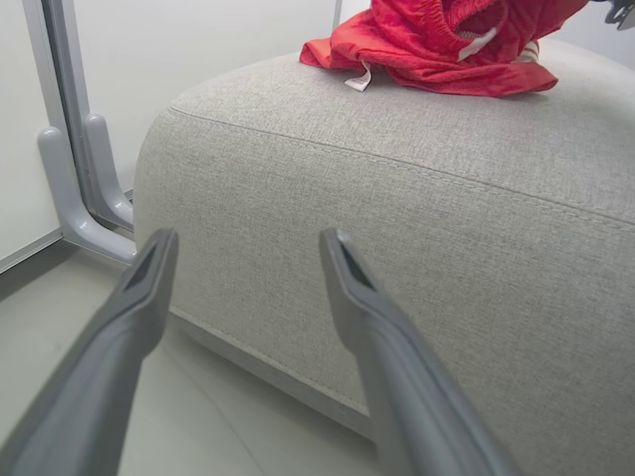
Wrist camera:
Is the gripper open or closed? The gripper is open.
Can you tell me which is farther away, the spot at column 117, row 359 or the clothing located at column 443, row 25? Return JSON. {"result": "clothing located at column 443, row 25"}
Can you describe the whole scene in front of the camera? A large rounded piece of upholstered furniture stands on a smooth floor, with a crumpled piece of fabric lying on top of it. Pale panels with rounded grey feet stand behind it on the left, and two gripper fingers reach in from the bottom of the view.
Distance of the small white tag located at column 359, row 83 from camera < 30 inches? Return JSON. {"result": true}
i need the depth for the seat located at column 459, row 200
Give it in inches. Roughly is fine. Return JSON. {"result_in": 10}
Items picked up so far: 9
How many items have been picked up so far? So far, 9 items have been picked up.
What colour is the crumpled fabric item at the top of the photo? It is red.
